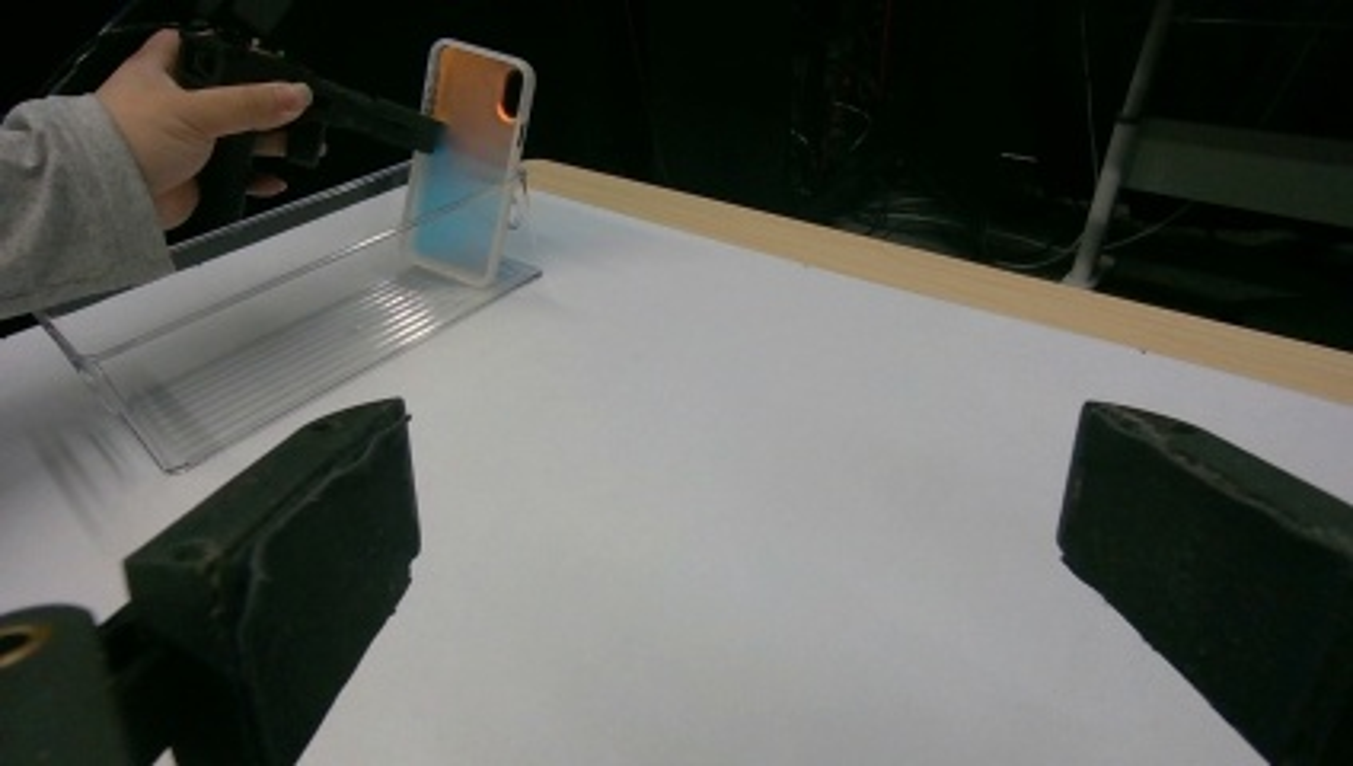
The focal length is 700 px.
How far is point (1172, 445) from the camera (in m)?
0.074
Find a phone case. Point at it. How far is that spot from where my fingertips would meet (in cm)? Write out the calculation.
Where the fingertips would meet: at (730, 422), depth: about 11.2 cm
Phone case: at (480, 81), depth: about 44.1 cm
Forward = object depth - fingertip depth = 44.1 - 11.2 = 32.9 cm
Right of the fingertips: about -13.3 cm
Down from the fingertips: about -19.8 cm
Distance = sqrt(forward^2 + right^2 + down^2) = sqrt(32.9^2 + (-13.3)^2 + (-19.8)^2) = 40.6 cm
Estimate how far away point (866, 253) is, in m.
0.513
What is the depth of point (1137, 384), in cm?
33.8
